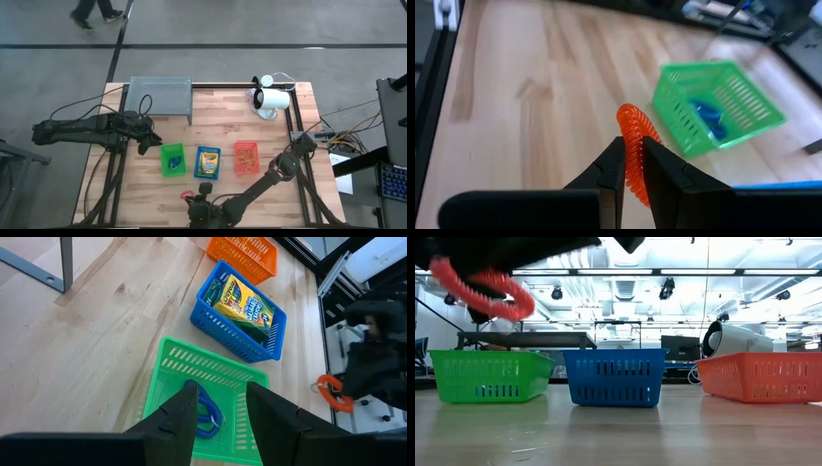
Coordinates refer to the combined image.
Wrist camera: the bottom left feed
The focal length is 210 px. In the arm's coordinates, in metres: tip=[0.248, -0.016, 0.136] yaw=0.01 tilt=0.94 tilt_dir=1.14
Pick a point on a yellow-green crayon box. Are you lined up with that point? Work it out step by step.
Yellow-green crayon box: at (245, 301)
Going straight down, the gripper lands at: (147, 424)
Offset right in the image ≈ 0.114 m
Offset up in the image ≈ 0.183 m
Image right, in the arm's axes = (cos(yaw), sin(yaw)) = (cos(0.01), sin(0.01)) = (1.000, 0.010)
Image up, in the arm's axes = (-sin(yaw), cos(yaw)) = (-0.010, 1.000)
Move = offset right * image right + offset up * image up = 0.114 * (1.000, 0.010) + 0.183 * (-0.010, 1.000) = (0.112, 0.184) m
New position = tip + move = (0.248, -0.016) + (0.112, 0.184) = (0.360, 0.168) m
Length of the move = sqrt(0.112^2 + 0.184^2) = 0.215 m
Lined up (within 0.02 m)? 0.215 >= 0.02, so no
